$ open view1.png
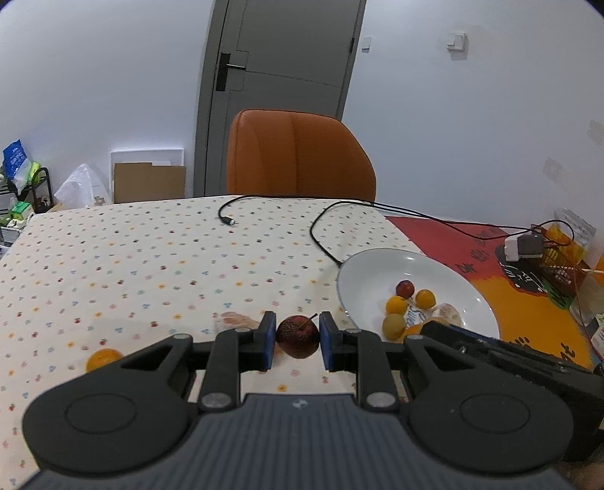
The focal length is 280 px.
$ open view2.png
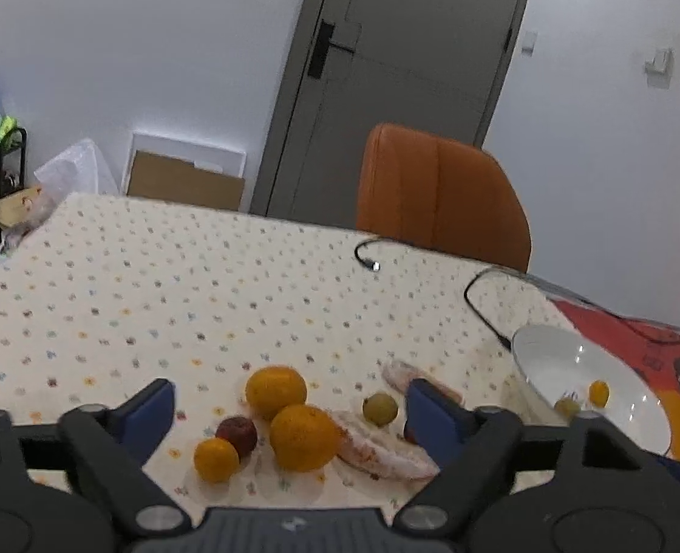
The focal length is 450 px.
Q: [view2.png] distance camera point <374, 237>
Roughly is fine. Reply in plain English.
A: I'd estimate 624 mm.
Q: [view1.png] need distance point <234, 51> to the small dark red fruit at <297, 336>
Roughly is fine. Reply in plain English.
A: Looks like 1572 mm.
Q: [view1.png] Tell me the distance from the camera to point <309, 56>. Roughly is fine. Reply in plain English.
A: It's 1324 mm away.
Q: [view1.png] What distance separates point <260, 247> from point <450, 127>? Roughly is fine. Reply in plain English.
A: Around 918 mm.
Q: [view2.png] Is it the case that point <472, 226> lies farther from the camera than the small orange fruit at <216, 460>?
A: Yes
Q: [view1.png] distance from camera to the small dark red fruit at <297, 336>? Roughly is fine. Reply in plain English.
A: Approximately 125 mm.
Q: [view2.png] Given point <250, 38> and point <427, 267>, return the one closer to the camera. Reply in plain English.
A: The closer one is point <427, 267>.
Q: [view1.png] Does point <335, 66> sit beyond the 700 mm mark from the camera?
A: Yes
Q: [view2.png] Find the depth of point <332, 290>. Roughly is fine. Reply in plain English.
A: I'd say 456 mm.
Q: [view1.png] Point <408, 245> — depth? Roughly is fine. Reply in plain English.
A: Around 450 mm.
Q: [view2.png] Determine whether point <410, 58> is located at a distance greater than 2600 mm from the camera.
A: No
